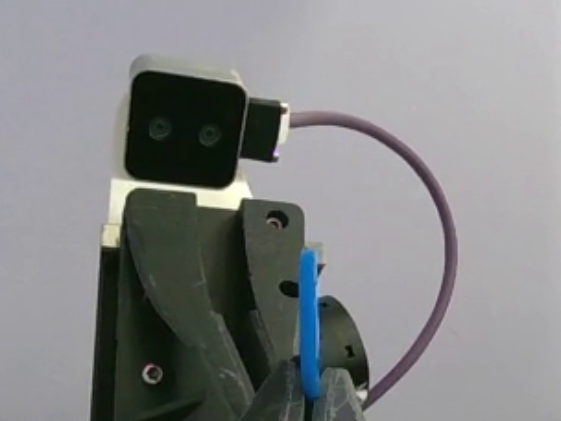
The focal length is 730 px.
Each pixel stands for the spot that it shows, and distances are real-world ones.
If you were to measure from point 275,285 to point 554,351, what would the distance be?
661mm

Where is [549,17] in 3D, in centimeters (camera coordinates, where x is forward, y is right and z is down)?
(80.6, 29.7, -21.2)

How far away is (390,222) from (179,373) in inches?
24.22

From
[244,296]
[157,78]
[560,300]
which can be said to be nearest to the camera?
[244,296]

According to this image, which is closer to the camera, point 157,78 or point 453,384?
point 157,78

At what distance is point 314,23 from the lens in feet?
2.68

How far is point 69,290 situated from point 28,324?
0.195 ft

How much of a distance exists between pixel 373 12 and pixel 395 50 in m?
0.05

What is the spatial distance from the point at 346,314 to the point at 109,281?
130 millimetres

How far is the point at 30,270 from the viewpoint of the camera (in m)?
0.82

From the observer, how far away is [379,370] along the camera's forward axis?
0.81m

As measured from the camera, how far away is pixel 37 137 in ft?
2.71

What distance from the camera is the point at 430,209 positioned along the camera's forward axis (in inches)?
32.04

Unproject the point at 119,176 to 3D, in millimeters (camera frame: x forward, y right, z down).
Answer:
(275, -59, -12)

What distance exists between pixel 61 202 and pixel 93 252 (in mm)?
64

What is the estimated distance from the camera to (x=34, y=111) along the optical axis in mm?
829

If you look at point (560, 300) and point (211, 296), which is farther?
point (560, 300)

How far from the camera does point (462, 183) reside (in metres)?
0.80

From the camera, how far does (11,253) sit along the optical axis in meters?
0.83

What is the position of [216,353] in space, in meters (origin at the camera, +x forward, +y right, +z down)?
(0.188, -0.016, 0.037)

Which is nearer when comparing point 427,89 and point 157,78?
point 157,78

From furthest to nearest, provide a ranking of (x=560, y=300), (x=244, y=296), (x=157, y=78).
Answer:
1. (x=560, y=300)
2. (x=157, y=78)
3. (x=244, y=296)

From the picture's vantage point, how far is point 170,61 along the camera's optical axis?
0.27 meters
